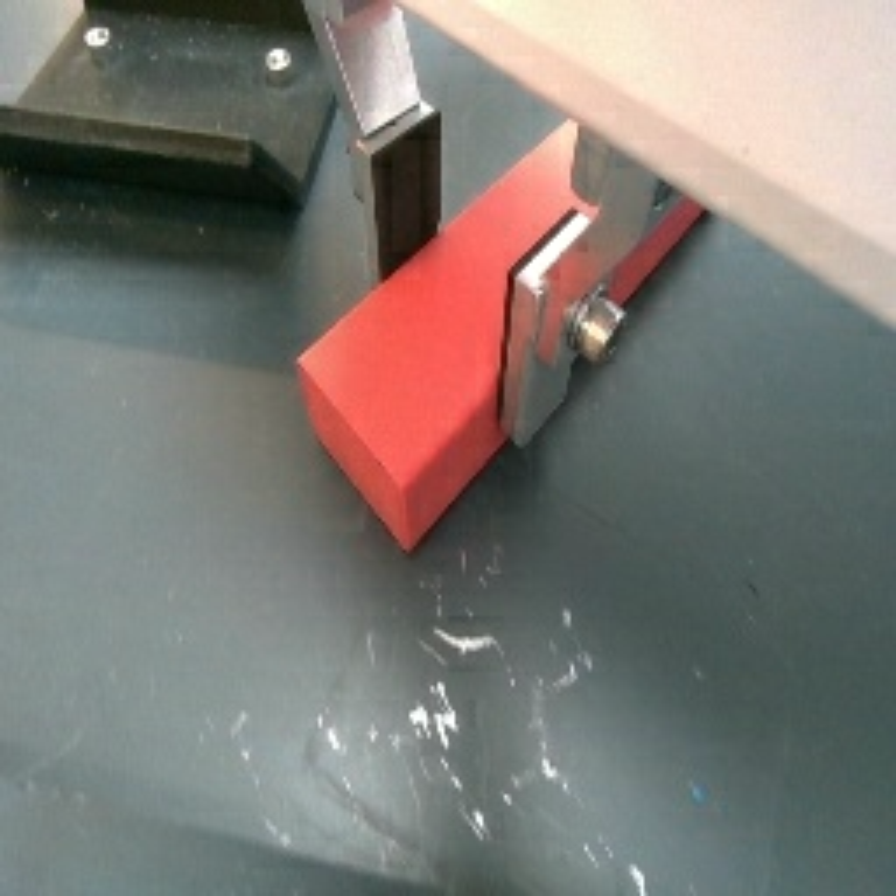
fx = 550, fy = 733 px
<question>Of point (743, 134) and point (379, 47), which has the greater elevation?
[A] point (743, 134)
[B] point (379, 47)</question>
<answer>A</answer>
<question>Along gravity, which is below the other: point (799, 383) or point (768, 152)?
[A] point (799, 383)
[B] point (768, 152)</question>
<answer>A</answer>
